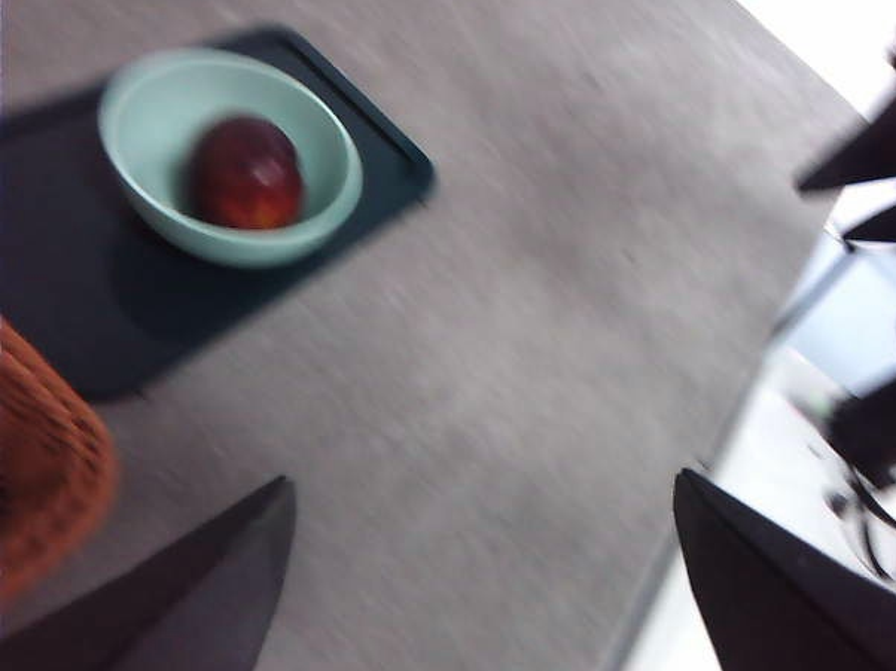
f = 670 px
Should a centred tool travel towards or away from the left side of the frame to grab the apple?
Towards

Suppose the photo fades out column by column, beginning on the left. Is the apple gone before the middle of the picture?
Yes

